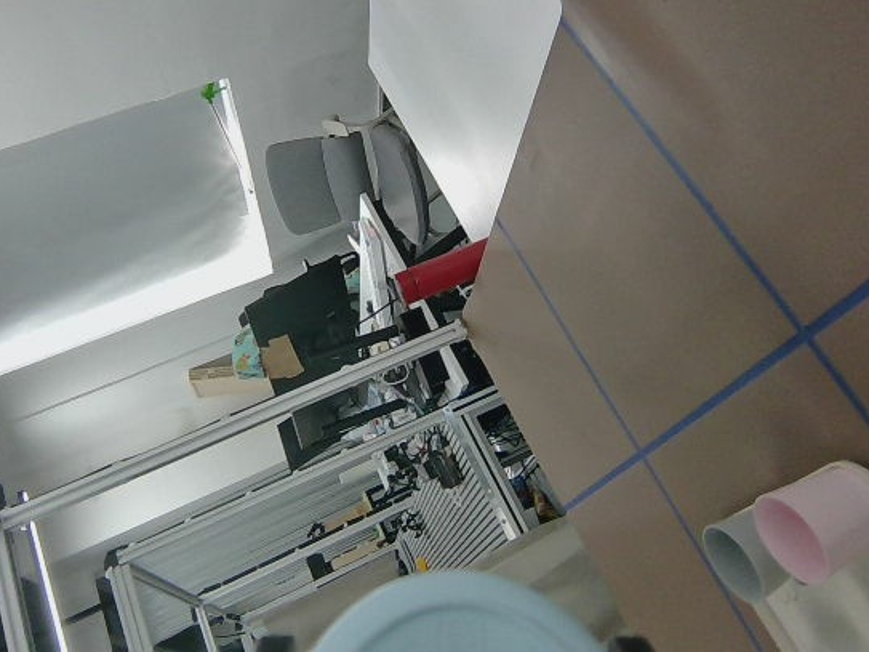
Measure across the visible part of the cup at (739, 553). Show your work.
Real size ≈ 8.1 cm
Edge pixels: (723, 521), (763, 598)
Size in pixels = √((763 − 723)² + (598 − 521)²) = 87 px
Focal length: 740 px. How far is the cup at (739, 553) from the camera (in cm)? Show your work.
Depth = focal length × real size / size in pixels = 740 × 8.1 / 87 = 68.9 cm
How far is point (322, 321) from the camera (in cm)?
235.4
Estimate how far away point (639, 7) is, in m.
0.67
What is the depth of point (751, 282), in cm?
66.7
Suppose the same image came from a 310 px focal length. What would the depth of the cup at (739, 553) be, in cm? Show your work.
Depth = focal length × real size / size in pixels = 310 × 8.1 / 87 = 28.9 cm
